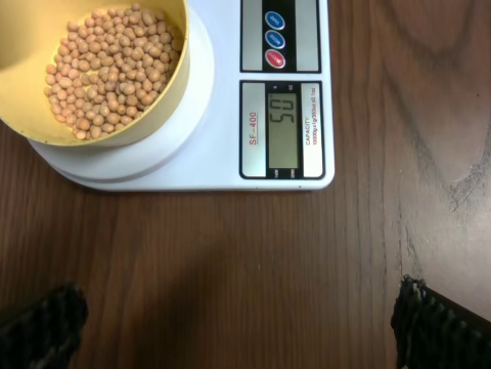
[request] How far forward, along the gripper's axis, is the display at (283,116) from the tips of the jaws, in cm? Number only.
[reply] 14.6
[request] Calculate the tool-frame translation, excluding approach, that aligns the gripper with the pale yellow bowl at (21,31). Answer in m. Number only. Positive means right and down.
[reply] [-0.130, -0.068]
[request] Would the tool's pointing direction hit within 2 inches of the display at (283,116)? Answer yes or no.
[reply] Yes.
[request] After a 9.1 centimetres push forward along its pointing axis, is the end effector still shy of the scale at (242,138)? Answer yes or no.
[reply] Yes.
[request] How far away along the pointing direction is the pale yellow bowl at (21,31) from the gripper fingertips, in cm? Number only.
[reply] 14.4
